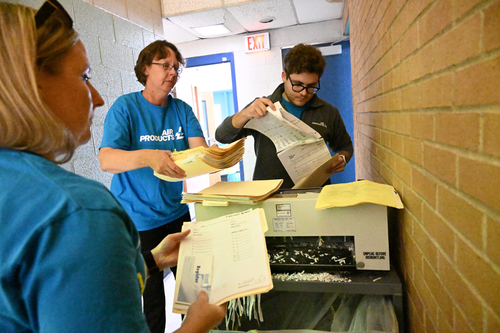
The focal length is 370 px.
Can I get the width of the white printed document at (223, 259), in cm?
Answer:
22.9cm.
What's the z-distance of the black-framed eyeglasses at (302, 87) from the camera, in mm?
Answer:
1576mm.
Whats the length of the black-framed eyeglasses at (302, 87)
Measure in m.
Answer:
0.127m.
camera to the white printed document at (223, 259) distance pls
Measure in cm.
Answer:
91.0cm.
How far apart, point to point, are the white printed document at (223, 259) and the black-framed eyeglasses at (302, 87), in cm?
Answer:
92.4cm.
